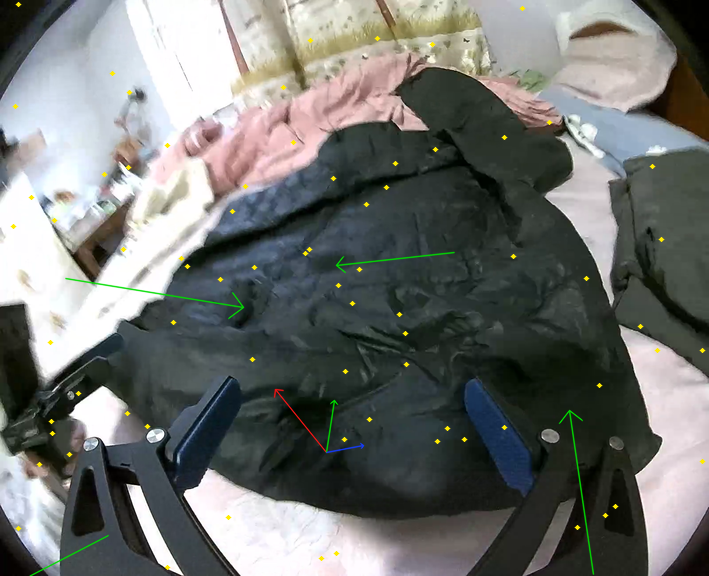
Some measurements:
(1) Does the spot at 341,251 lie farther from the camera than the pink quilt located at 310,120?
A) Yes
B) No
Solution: B
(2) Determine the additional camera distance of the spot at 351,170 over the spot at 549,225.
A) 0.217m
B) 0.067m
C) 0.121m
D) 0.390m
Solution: A
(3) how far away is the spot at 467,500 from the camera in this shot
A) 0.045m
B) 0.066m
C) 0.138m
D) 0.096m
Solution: D
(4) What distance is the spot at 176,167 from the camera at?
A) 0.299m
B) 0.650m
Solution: B
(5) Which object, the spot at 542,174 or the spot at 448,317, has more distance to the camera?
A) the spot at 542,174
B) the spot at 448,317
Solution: A
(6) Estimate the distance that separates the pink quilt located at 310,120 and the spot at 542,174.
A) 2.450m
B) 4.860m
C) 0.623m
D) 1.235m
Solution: C
